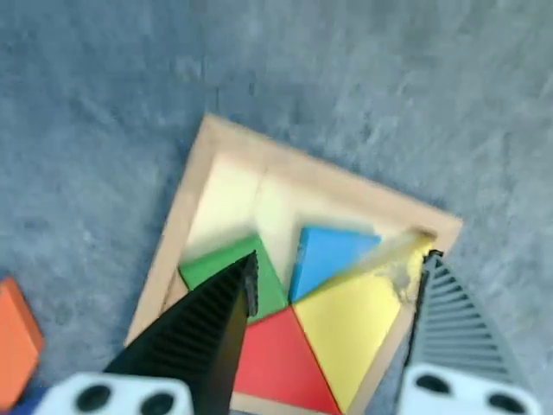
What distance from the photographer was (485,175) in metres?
0.177

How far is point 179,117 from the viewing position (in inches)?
5.99

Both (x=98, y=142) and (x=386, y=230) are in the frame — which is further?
(x=386, y=230)

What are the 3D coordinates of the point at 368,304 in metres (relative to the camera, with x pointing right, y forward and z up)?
(0.041, 0.175, -0.044)

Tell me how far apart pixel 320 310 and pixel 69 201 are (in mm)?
113

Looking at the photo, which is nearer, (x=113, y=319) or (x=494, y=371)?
(x=494, y=371)

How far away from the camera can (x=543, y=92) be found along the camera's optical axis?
171 mm

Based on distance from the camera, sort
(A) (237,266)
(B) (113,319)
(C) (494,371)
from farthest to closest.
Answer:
(B) (113,319), (A) (237,266), (C) (494,371)

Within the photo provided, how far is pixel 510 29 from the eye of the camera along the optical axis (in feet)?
0.531

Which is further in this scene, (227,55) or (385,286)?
(385,286)

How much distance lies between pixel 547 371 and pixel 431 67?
0.582ft

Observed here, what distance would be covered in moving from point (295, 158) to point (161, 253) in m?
0.066

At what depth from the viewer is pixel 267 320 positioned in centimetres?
16.9

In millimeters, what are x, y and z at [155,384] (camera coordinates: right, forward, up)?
(-23, 75, -34)

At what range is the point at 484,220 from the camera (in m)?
0.183

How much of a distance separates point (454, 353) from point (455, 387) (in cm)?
1.1

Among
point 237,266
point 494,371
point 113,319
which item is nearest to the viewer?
point 494,371

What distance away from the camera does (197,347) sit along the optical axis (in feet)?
0.293

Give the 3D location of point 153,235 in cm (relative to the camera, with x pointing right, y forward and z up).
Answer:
(-5.1, 16.3, -1.2)

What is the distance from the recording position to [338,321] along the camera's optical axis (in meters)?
0.174

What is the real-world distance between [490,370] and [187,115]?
12.7 centimetres

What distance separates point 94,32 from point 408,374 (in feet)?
0.480

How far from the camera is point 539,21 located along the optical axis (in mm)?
163
